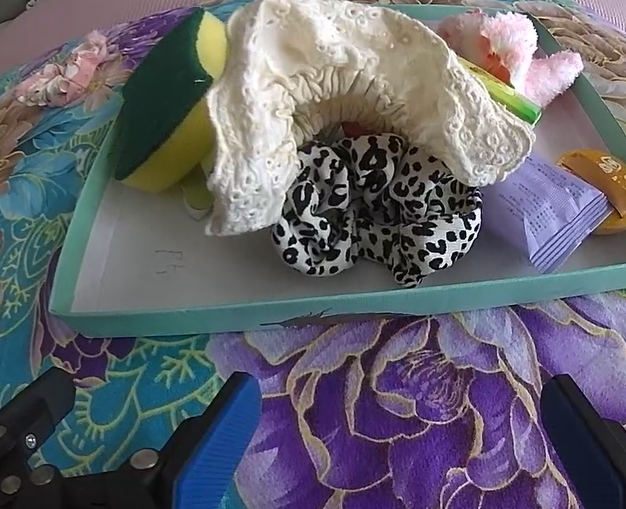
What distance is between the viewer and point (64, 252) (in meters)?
0.169

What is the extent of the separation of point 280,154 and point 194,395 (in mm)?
101

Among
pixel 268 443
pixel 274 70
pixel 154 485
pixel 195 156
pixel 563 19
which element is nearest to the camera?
pixel 154 485

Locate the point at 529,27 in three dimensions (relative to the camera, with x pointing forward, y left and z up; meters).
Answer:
(0.173, -0.113, 0.129)

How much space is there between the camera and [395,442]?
0.436 feet

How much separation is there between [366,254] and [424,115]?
0.068 metres

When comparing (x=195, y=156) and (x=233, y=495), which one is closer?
(x=233, y=495)

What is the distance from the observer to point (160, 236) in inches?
7.90

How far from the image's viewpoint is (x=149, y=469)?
0.240 feet

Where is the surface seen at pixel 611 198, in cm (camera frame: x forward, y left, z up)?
(14.8, -13.8, 2.8)

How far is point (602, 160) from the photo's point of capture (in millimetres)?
161

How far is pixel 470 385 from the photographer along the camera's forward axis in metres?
0.139

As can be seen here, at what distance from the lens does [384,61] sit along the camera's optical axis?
123mm

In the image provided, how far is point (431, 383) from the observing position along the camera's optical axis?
143 millimetres

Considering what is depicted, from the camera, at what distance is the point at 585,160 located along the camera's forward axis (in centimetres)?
16.3

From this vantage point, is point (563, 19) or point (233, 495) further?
point (563, 19)

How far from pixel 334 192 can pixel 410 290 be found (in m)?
0.049

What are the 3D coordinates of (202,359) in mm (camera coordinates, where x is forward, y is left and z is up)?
(163, 48, -44)

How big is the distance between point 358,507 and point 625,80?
1.080 feet

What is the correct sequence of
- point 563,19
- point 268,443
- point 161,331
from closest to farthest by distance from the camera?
1. point 268,443
2. point 161,331
3. point 563,19

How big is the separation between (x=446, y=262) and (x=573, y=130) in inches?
5.83

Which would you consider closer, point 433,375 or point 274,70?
point 274,70

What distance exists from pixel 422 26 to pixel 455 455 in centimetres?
15.2
